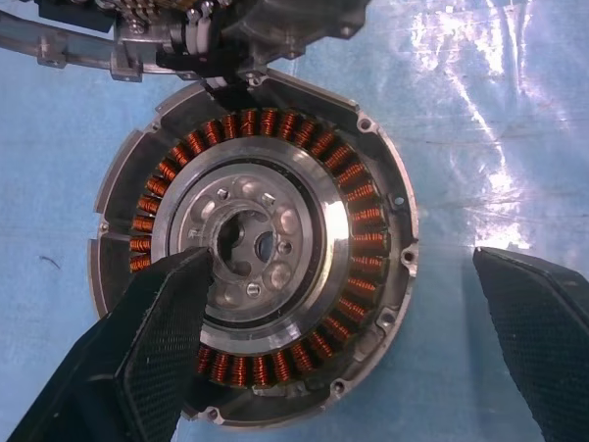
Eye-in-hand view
Along the camera's viewing axis, pixel (125, 122) is 6.4 inches out.
From the viewpoint of this photo, pixel (84, 61) is 3.5 inches away.
Measured point to point, pixel (282, 21) and pixel (282, 274) are 2.3 inches apart.
Relative to the camera, pixel (282, 21) sits at a depth of 2.8 inches.
In camera coordinates, pixel (564, 387) has a depth of 2.6 inches.
From the camera's viewpoint, the closer of pixel (15, 192) and pixel (282, 274) is pixel (282, 274).
